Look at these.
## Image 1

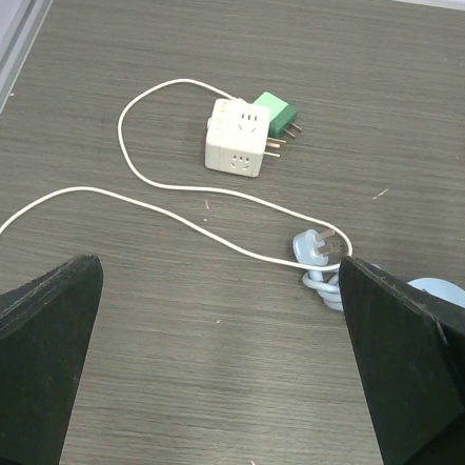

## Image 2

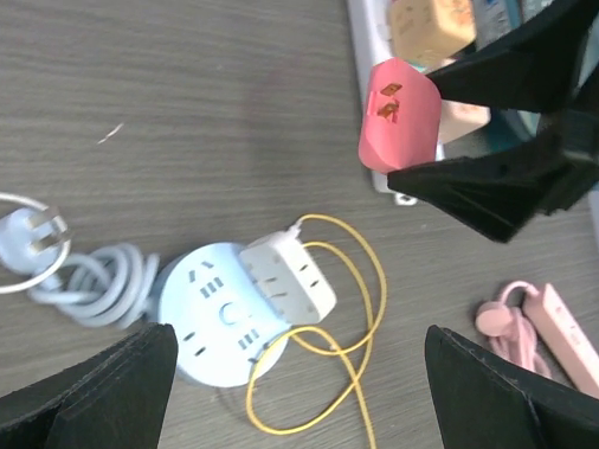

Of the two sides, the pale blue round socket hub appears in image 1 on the right.
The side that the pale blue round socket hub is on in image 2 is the left.
